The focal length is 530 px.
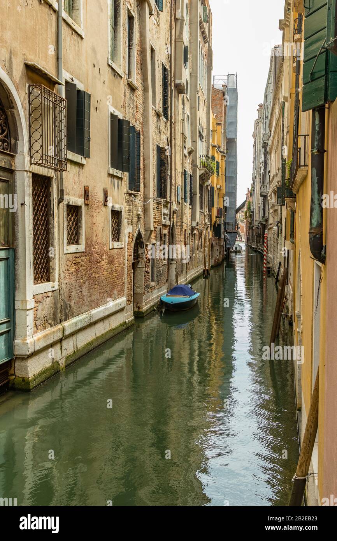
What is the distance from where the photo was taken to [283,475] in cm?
636

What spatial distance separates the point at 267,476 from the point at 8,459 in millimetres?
3142

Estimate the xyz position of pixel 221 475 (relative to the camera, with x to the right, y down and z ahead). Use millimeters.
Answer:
(630, 2436, 6262)

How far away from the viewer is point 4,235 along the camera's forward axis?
8281mm

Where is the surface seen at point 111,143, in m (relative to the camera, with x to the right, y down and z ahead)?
(-1.45, -3.20, 13.34)

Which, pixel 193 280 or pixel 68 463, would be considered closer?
pixel 68 463

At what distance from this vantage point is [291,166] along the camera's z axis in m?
11.2

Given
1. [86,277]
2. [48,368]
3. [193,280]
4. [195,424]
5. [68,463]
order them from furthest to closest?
[193,280], [86,277], [48,368], [195,424], [68,463]

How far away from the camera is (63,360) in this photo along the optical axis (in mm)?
10180

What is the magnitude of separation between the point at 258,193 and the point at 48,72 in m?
61.3

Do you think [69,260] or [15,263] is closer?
[15,263]

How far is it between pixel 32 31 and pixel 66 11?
2229 millimetres

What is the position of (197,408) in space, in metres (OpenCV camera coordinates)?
(0.48, 2.27, 8.66)

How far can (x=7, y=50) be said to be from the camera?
7.79 metres

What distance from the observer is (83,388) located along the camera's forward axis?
939 cm

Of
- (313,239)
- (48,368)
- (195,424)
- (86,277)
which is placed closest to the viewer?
(313,239)

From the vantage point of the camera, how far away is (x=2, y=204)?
8219 millimetres

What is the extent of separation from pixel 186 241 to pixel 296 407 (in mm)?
19577

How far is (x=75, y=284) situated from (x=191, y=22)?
2219 cm

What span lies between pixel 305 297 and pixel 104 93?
8.27 metres

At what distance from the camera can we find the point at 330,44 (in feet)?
9.31

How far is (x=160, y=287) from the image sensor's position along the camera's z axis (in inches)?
792
